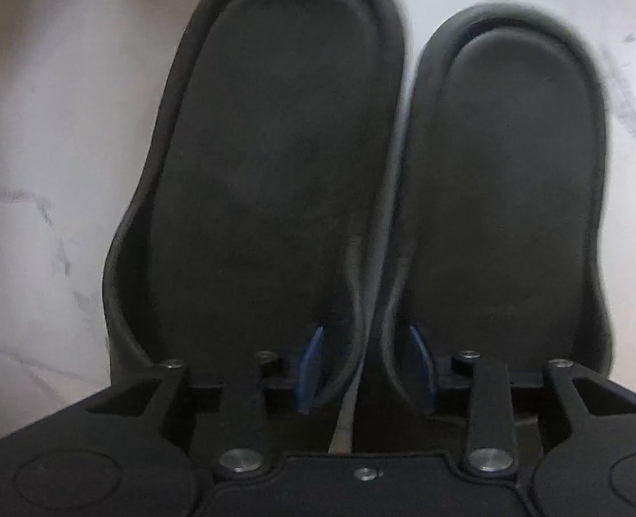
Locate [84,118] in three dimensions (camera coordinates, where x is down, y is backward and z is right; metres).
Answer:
(-0.068, -0.182, -0.120)

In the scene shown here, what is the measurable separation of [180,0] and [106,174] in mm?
92

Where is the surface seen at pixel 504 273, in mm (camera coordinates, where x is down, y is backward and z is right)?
(6, -147, 69)

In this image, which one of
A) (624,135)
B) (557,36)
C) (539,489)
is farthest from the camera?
(624,135)

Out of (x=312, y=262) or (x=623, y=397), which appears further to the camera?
(x=312, y=262)

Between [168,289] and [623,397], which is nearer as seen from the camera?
[623,397]

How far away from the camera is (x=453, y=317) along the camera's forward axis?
0.149m

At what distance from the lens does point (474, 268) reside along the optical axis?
14.7 cm

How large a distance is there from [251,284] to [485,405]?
98 millimetres

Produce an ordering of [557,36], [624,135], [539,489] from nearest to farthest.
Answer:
[539,489], [557,36], [624,135]

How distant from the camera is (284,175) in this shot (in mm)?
146

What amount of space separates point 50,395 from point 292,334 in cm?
20.1

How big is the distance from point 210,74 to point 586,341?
18.3 centimetres

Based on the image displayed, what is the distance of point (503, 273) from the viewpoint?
5.78 inches

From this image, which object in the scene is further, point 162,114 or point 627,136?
point 627,136

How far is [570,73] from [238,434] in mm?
183

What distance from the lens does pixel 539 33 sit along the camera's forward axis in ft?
0.477

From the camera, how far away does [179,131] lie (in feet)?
0.482

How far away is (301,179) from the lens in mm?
145

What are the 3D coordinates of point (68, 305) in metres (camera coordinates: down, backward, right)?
(0.028, -0.212, -0.144)

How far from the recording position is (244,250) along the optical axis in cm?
14.9

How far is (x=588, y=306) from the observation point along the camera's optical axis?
0.476 feet

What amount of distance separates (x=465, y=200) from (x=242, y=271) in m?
0.084
